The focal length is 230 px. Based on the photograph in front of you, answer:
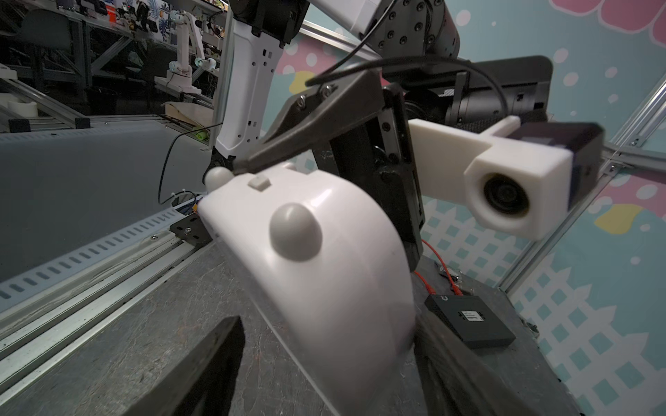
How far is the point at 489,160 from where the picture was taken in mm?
109

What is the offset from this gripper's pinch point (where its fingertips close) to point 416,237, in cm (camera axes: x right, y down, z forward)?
(5.9, -2.8, 6.4)

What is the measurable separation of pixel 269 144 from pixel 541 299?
0.812m

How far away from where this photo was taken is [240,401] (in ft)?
0.841

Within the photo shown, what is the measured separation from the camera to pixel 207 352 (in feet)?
0.242

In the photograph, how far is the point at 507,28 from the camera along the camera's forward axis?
1.803ft

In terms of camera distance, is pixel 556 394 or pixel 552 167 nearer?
pixel 552 167

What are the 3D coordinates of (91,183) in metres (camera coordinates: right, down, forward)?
(-0.472, -0.033, 0.464)

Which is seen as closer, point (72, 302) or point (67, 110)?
point (72, 302)

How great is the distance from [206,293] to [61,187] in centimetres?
35.1

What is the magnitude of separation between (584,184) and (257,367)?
342 millimetres

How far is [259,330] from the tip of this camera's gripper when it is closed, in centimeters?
28.4

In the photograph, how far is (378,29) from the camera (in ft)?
0.729

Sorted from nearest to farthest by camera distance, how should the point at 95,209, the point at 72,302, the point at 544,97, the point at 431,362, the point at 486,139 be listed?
1. the point at 431,362
2. the point at 486,139
3. the point at 544,97
4. the point at 72,302
5. the point at 95,209

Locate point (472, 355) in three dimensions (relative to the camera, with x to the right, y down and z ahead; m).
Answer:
(0.044, 0.044, 0.071)

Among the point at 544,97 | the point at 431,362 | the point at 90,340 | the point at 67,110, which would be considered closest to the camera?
the point at 431,362

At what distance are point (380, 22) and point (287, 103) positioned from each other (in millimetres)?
140

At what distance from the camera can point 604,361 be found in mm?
443

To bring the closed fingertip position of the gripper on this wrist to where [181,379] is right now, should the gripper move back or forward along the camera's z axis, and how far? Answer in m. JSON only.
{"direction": "back", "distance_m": 0.031}

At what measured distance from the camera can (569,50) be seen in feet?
1.751

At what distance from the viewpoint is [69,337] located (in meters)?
0.254

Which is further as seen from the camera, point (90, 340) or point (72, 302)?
point (72, 302)

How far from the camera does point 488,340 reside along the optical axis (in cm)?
44.9

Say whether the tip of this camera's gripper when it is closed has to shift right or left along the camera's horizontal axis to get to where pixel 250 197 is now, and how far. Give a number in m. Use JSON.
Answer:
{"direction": "left", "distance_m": 0.029}

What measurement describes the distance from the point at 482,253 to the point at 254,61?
2.496 ft

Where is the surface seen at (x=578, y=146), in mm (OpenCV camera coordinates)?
(107, -22, 99)

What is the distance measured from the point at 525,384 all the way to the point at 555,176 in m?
0.528
